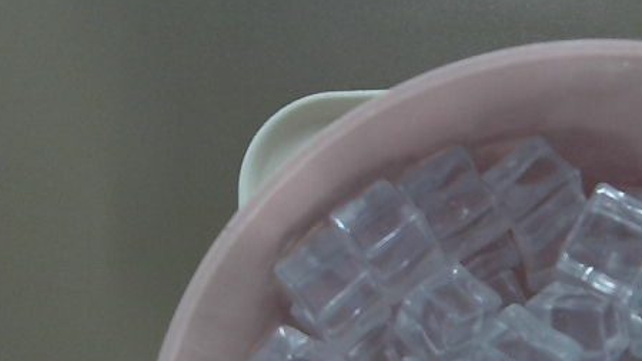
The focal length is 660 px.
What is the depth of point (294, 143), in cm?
24.3
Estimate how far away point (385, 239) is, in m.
0.178
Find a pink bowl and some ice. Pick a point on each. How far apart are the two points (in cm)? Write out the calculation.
Pink bowl: at (639, 113), depth ≈ 16.7 cm
Ice: at (614, 237), depth ≈ 18.0 cm
Difference across the image ≈ 3.1 cm
Depth difference = 18.0 − 16.7 = 1.3 cm
Total distance = √(difference across the image² + depth difference²) = √(3.1² + 1.3²) = 3.4 cm
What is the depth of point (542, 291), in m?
0.186
